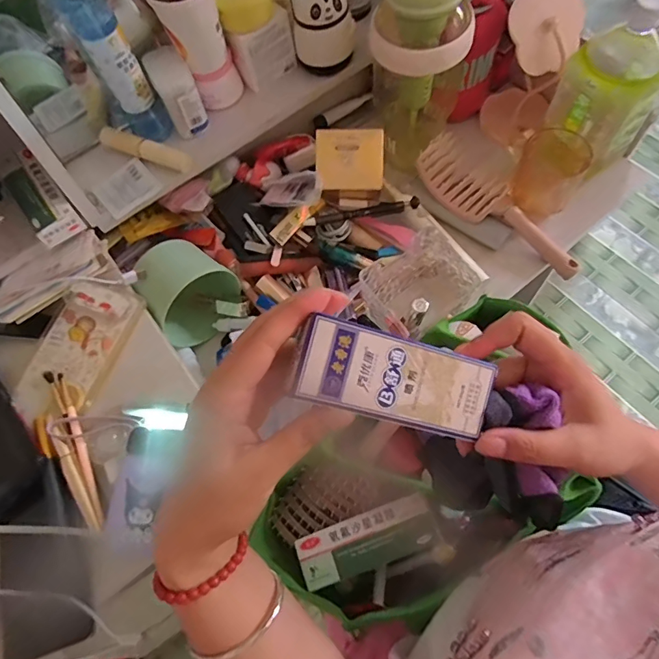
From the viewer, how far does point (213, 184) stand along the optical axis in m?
0.578

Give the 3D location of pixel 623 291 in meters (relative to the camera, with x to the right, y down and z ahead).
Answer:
(0.773, -0.100, 1.195)

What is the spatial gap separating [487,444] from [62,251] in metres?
0.466

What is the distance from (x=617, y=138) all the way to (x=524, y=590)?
1.710ft

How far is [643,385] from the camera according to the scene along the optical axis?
3.628 feet

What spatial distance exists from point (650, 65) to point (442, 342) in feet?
1.343

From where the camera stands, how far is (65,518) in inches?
15.02

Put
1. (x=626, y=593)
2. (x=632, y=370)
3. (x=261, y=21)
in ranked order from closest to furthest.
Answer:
(x=626, y=593), (x=261, y=21), (x=632, y=370)

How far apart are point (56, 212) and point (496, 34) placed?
553 millimetres

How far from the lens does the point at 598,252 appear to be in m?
1.243

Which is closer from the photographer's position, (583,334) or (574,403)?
(574,403)

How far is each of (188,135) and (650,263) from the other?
4.053 feet

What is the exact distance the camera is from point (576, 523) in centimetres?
43.8

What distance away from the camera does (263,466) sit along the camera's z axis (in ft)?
0.763

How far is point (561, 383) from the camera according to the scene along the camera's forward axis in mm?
269

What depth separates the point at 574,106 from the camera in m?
0.530

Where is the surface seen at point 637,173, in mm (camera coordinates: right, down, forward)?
(895, -452, 1320)

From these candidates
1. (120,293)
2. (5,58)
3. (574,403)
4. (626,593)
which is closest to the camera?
(626,593)

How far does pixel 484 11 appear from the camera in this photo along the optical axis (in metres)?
0.530

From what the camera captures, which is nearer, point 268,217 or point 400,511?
point 400,511

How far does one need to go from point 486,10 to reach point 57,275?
56.0cm

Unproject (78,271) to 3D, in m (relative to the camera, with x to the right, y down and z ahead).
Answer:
(-0.251, -0.058, 0.456)

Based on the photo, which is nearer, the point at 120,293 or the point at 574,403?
the point at 574,403
